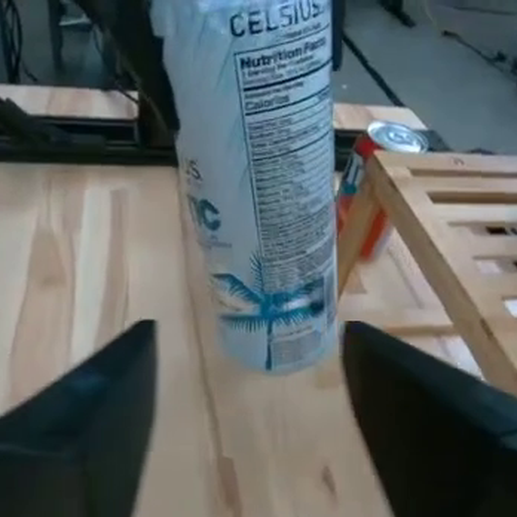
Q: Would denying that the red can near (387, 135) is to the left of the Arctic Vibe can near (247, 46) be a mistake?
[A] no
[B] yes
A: [A]
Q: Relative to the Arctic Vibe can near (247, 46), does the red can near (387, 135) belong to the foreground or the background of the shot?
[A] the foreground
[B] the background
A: [B]
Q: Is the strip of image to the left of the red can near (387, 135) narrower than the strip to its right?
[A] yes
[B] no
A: [B]
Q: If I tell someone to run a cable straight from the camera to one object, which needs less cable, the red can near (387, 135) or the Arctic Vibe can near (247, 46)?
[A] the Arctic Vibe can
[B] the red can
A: [A]
